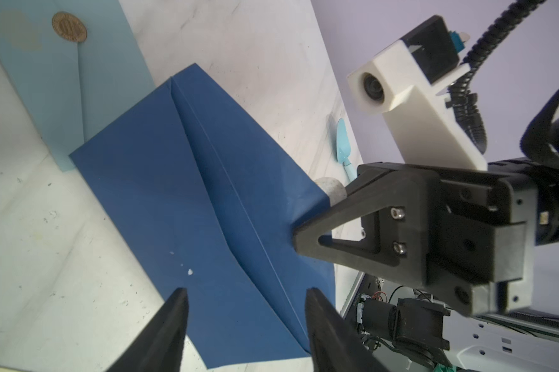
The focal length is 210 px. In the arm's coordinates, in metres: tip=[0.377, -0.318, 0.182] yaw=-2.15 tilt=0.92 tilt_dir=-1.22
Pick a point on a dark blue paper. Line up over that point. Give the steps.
Dark blue paper: at (165, 195)
Spot straight below the gripper: (173, 269)
Offset right in the picture ~ -0.019 m
Offset up in the picture ~ 0.051 m
Picture right, in the arm's axes = (cos(yaw), sin(yaw)) = (cos(-2.15), sin(-2.15)) = (-0.547, -0.837)
Picture up, in the arm's axes = (-sin(yaw), cos(yaw)) = (0.837, -0.547)
Move = offset right * picture right + offset up * picture up = -0.019 * (-0.547, -0.837) + 0.051 * (0.837, -0.547) = (0.053, -0.012) m
Goal = tip + move = (0.377, -0.318) + (0.053, -0.012) = (0.430, -0.330) m
Distance to move = sqrt(0.053**2 + (-0.012)**2) = 0.054 m
Lined up to begin with (within 0.02 m)? 0.054 >= 0.02, so no
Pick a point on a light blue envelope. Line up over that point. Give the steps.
Light blue envelope: at (49, 91)
Spot straight below the gripper: (173, 269)
Offset right in the picture ~ -0.100 m
Offset up in the picture ~ 0.138 m
Picture right, in the arm's axes = (cos(yaw), sin(yaw)) = (cos(-2.15), sin(-2.15)) = (-0.547, -0.837)
Picture up, in the arm's axes = (-sin(yaw), cos(yaw)) = (0.837, -0.547)
Move = offset right * picture right + offset up * picture up = -0.100 * (-0.547, -0.837) + 0.138 * (0.837, -0.547) = (0.170, 0.008) m
Goal = tip + move = (0.377, -0.318) + (0.170, 0.008) = (0.547, -0.310) m
Distance to move = sqrt(0.170**2 + 0.008**2) = 0.170 m
Lined up to begin with (within 0.02 m)? 0.170 >= 0.02, so no
